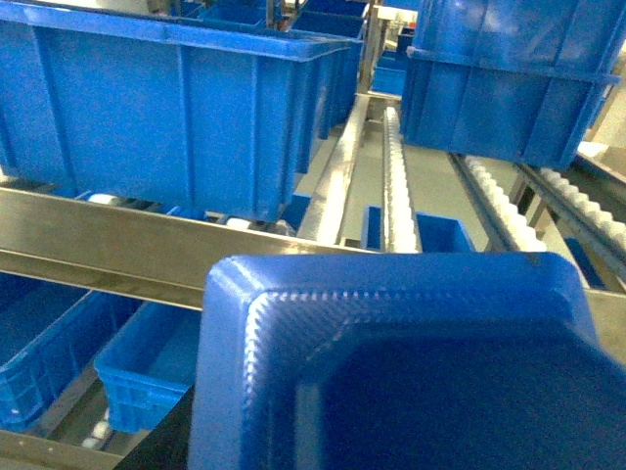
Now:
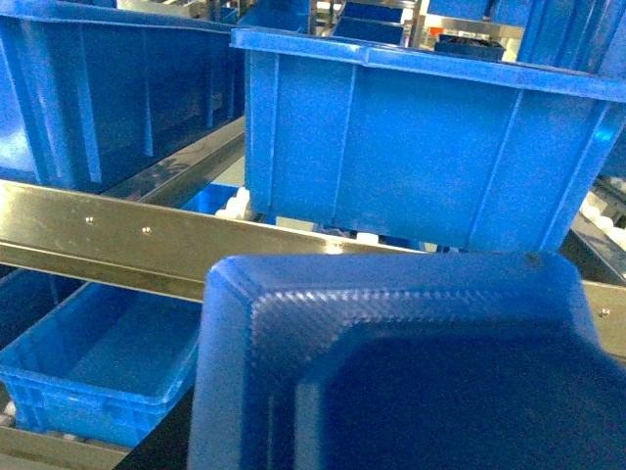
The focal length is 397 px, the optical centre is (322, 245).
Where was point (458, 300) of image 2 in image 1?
on the gripper
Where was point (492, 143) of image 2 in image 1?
[178, 100]
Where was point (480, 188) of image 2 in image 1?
[183, 146]
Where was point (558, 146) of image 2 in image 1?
[235, 102]
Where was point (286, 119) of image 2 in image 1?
out of view
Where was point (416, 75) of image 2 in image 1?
[89, 34]
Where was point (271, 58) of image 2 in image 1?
out of view
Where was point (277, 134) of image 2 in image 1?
out of view
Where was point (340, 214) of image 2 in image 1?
[75, 174]
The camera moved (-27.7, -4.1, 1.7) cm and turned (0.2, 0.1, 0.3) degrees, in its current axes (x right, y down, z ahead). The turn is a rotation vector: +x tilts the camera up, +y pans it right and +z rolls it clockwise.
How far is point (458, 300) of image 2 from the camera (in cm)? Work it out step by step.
Same point in image 1: it moves with the camera, so can't triangulate
Estimated depth ≈ 6.7 cm
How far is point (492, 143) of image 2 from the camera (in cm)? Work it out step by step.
Same point in image 1: (178, 100)
Lens distortion: small
Corrected for the turn = (178, 100) rotated by (-0.2, -0.1, -0.3) degrees = (177, 102)
Disparity in x = 177 − 492 = -315 px
Pixels from centre = 177 − 322 = -145 px
Depth = (focal length × move right − pixels from centre × move ahead) / disparity = (397 × (-27.7) − (-145) × 1.7) / (-315) = (-10996.9 − (-246.5)) / (-315) = -10750.4 / (-315) = 34.1 cm
